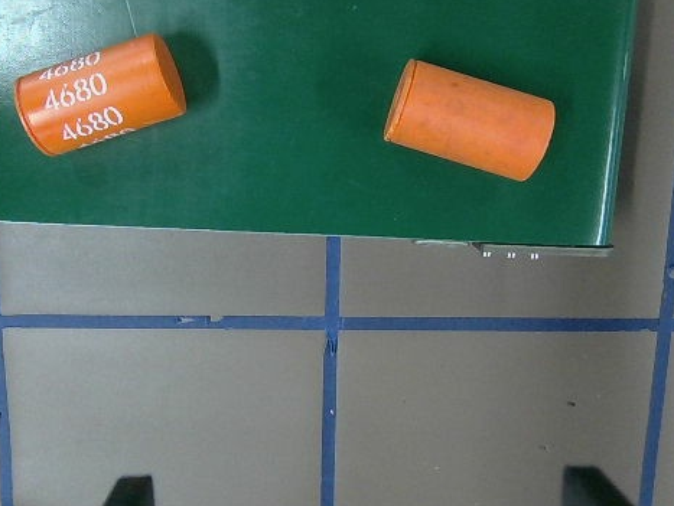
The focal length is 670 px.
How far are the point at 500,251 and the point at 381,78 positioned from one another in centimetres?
12.5

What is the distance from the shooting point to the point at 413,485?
1.677 ft

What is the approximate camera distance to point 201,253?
471mm

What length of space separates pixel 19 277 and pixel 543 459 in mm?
406

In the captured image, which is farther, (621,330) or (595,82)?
(621,330)

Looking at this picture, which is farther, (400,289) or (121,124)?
(400,289)

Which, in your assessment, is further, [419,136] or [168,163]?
[168,163]

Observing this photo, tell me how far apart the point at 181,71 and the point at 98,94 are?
0.051 meters

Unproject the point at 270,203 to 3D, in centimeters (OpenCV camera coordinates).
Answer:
(-3.9, -2.9, 39.4)

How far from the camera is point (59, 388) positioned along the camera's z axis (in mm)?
488

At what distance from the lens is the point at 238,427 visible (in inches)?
19.61

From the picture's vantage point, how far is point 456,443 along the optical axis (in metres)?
0.505

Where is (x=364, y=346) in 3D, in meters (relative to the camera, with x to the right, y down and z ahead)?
(0.020, 0.068, 0.488)

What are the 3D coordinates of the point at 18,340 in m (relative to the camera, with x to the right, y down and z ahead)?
(-0.233, 0.064, 0.480)

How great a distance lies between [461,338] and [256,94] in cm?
22.9

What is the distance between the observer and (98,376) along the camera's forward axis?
48.7cm

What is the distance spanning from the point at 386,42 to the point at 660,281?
0.265 m

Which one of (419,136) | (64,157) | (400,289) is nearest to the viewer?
(419,136)

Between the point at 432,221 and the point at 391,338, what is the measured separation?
4.73 inches

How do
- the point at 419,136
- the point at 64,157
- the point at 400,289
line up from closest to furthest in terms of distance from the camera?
the point at 419,136 < the point at 64,157 < the point at 400,289

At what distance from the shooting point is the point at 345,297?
48.0 cm

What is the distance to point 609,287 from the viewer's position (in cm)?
48.5

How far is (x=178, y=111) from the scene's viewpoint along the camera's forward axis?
0.368 m
